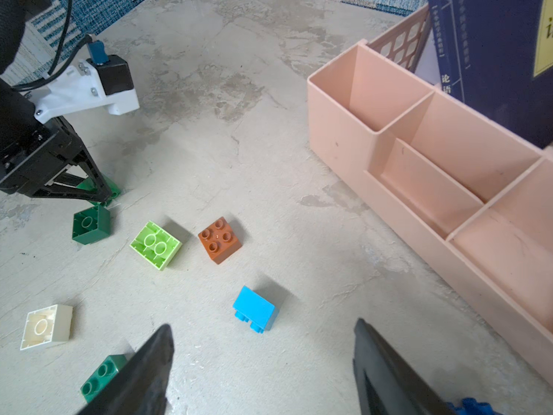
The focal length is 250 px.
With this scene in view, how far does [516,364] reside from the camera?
20.1cm

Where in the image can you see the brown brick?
(219, 240)

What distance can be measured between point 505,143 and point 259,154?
8.89 inches

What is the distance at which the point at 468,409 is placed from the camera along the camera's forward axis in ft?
0.58

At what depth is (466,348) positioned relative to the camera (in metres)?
0.21

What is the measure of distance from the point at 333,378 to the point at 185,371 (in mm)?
127

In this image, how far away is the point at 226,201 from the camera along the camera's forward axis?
291 mm

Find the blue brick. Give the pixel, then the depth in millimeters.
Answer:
(254, 309), 206 millimeters

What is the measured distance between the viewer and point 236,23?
44.8 cm

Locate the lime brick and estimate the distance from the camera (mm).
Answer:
(155,244), 253 mm

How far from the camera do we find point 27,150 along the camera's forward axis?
19.5 centimetres

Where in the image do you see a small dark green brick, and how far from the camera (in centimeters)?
[91,225], 27.4 centimeters

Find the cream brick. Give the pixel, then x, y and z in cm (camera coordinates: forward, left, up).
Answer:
[46, 327], at (23.7, 22.8, -11.0)

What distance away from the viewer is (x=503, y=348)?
0.21 m

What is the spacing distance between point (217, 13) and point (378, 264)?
504 mm

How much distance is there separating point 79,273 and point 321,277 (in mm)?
267

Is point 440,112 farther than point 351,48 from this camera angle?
No

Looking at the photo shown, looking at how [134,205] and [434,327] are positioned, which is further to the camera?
[134,205]

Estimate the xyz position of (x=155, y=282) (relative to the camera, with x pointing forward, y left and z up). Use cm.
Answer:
(25.8, 12.7, -7.3)

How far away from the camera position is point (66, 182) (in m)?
0.24

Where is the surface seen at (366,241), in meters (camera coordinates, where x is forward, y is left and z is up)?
(0.253, -0.088, -0.031)
